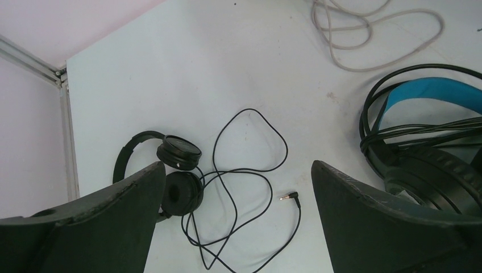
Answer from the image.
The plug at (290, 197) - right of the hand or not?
Yes.
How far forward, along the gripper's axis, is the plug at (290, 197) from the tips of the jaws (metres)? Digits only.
0.078
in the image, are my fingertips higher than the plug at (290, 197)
Yes.
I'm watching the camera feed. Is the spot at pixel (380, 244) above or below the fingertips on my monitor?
Below.
